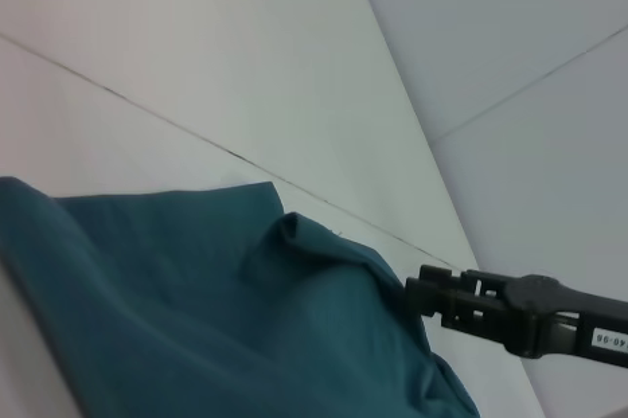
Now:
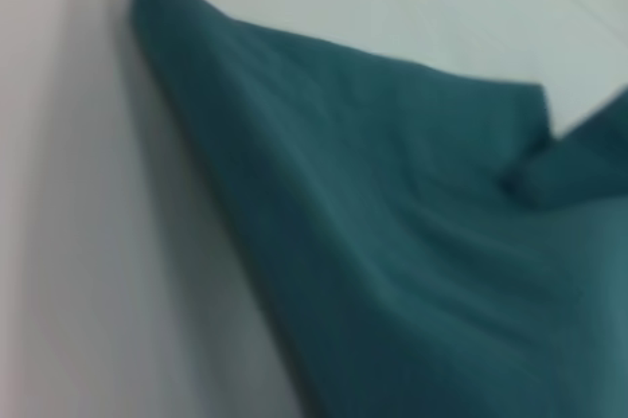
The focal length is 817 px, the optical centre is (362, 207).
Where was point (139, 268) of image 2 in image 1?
out of view
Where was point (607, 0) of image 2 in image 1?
[345, 190]
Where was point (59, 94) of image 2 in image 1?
out of view
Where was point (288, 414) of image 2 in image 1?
out of view
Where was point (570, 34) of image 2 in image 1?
hidden
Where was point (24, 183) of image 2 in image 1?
out of view
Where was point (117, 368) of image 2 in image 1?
out of view
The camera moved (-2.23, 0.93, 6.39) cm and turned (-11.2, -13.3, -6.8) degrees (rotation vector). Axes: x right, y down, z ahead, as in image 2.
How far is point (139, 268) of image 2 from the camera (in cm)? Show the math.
In image 1: out of view, so can't triangulate
Depth by eye ≈ 20.4 cm
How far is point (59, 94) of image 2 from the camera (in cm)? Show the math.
In image 1: out of view, so can't triangulate
Depth by eye ≈ 20.1 cm
